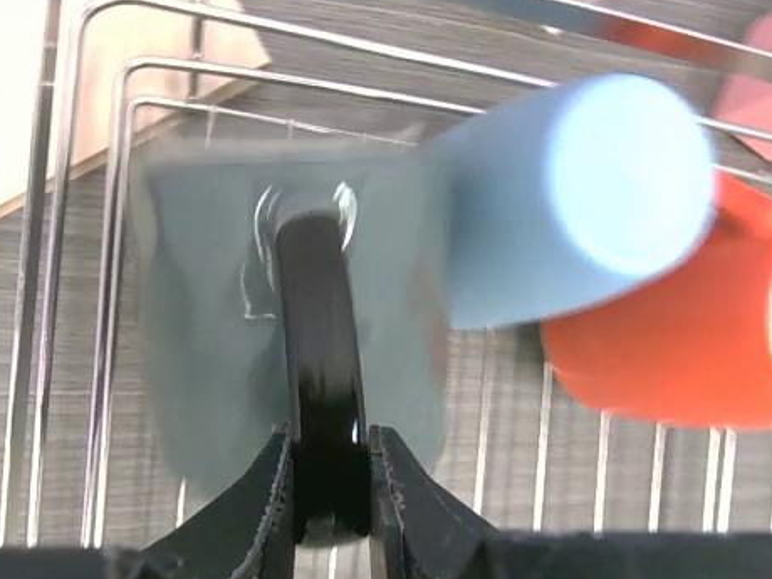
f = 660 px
The light-blue cup at (581, 182): how wide?

About 2.8 inches

Could you check which is nearer to the camera, the mug at (215, 380) or the orange cup at (764, 336)?

The mug

